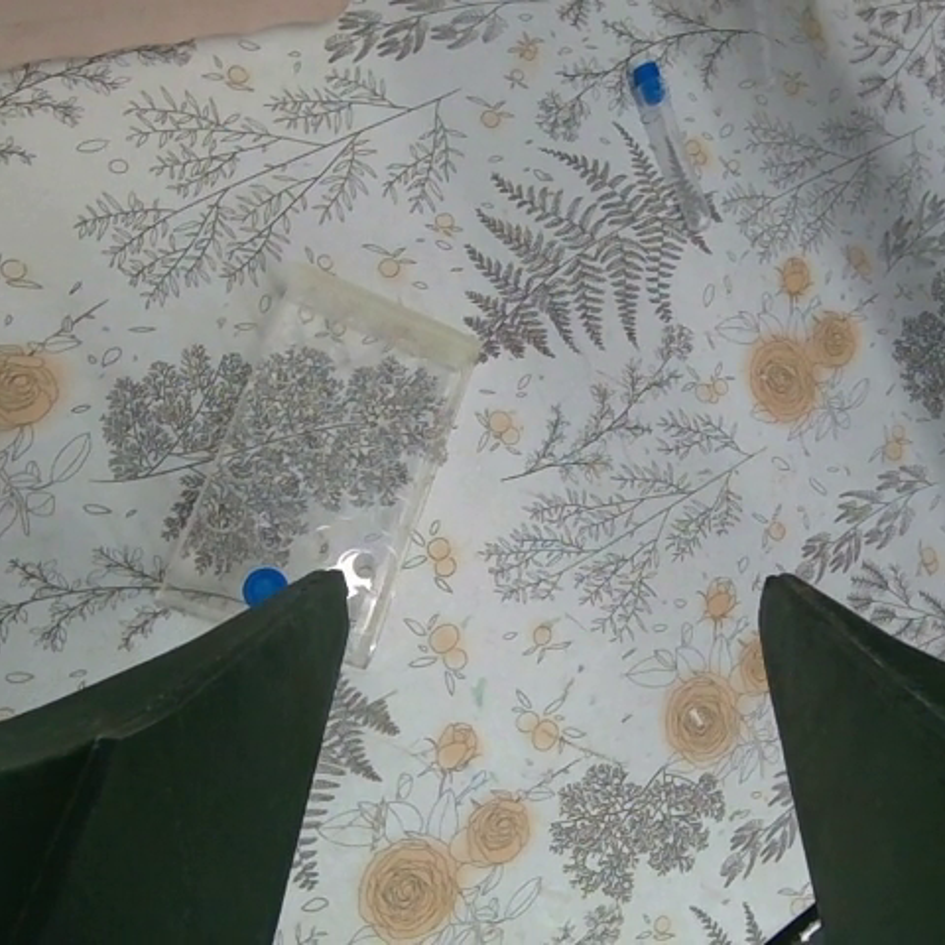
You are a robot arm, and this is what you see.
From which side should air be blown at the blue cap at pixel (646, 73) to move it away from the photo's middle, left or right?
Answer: Left
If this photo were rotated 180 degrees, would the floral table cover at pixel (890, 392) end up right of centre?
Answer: No
